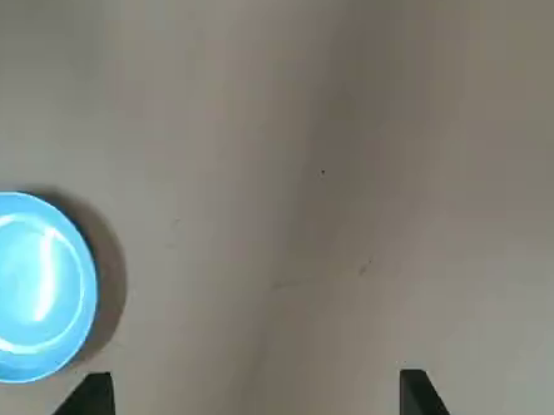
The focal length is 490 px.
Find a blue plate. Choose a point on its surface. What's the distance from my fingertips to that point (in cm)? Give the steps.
Where the fingertips would meet: pixel (260, 372), depth: about 15.6 cm
Blue plate: pixel (11, 272), depth: about 52.2 cm
Ahead = object depth - fingertip depth = 52.2 - 15.6 = 36.6 cm
Right of the fingertips: about -29.0 cm
Down from the fingertips: about 2.1 cm
Distance = sqrt(ahead^2 + right^2 + down^2) = sqrt(36.6^2 + (-29.0)^2 + 2.1^2) = 46.7 cm
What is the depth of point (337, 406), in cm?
46.9
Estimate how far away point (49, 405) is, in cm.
52.0
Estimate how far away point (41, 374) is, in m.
0.496
